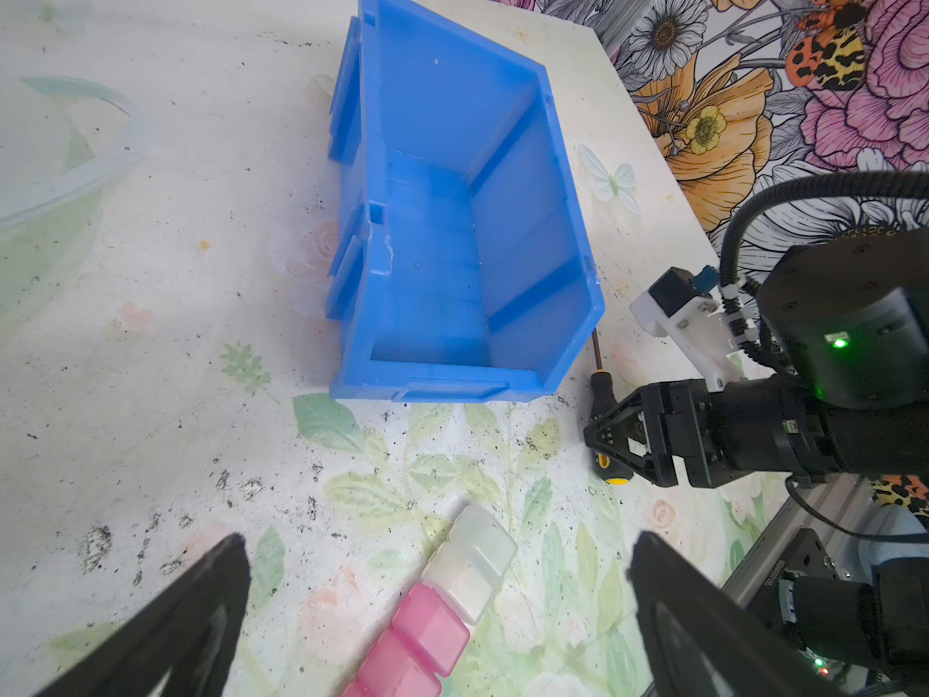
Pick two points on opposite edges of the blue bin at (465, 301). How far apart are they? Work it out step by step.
Physical size ≈ 25.1 cm
Edge pixels: (463, 401), (470, 31)
Size in the image = √((470 - 463)² + (401 - 31)²) = 370 px
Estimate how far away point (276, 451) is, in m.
0.231
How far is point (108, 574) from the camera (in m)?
0.184
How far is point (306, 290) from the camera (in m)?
0.271
